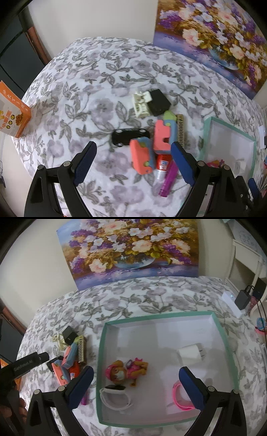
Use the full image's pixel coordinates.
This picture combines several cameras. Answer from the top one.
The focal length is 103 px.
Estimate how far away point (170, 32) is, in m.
0.283
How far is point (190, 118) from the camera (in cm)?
22.9
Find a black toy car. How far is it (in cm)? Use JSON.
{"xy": [127, 137], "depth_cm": 18.8}
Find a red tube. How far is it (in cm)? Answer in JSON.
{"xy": [162, 164], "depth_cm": 17.3}
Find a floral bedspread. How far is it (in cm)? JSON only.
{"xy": [86, 103], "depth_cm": 25.0}
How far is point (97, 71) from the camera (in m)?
0.302
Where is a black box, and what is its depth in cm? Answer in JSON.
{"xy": [158, 102], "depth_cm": 21.7}
